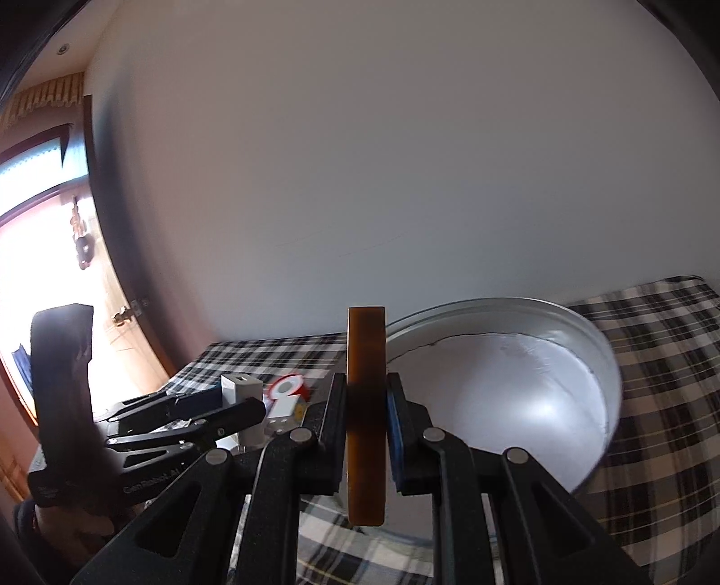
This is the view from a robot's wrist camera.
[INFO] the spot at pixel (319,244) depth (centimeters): 45
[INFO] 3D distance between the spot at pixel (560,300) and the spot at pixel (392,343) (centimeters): 26
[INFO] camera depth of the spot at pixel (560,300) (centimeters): 33
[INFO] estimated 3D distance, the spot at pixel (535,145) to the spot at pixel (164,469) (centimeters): 45
